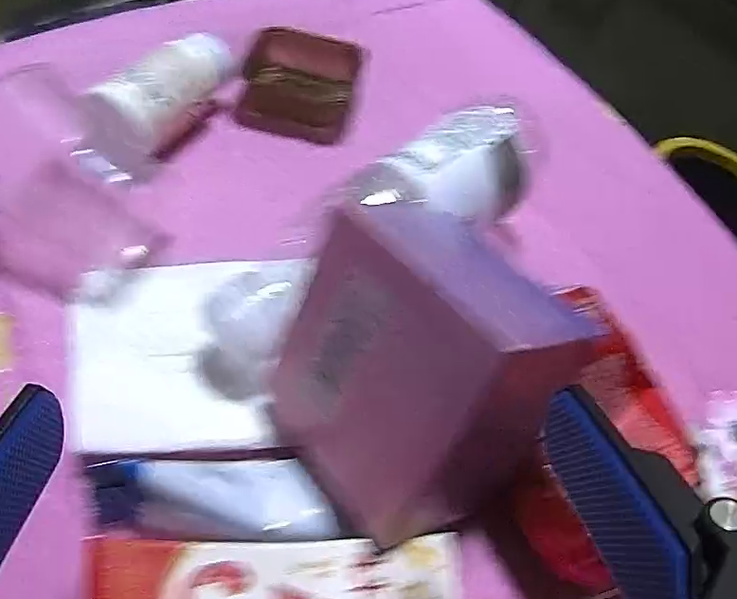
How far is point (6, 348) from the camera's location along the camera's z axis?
0.215 meters

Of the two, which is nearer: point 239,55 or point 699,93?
point 239,55

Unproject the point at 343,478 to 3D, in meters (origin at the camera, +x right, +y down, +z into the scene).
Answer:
(-0.007, 0.057, 0.182)

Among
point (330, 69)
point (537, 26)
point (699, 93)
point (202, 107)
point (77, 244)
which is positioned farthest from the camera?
point (537, 26)

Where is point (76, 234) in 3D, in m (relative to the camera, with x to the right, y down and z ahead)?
(-0.140, -0.029, 0.255)

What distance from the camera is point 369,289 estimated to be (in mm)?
172

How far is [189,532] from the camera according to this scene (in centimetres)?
17.0

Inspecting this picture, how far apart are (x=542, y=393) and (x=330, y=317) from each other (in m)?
0.070

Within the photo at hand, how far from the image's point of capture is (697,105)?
2.468 feet

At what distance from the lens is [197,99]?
0.290 meters

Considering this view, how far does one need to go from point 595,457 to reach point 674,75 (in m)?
0.867

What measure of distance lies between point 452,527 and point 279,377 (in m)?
0.092

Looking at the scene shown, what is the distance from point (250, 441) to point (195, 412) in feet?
0.082

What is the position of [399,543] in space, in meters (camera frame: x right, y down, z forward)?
(0.011, 0.078, 0.175)

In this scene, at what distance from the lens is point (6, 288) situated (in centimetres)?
23.0

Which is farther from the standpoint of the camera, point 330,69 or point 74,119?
point 330,69

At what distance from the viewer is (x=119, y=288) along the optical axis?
24.4 centimetres

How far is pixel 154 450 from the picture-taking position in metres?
0.206

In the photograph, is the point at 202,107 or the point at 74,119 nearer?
the point at 74,119

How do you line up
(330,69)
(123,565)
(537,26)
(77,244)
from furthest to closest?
(537,26) > (330,69) > (77,244) > (123,565)

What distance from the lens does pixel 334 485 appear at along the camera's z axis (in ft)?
0.608

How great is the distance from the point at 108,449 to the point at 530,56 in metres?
0.418

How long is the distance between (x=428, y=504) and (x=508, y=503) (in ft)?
0.253
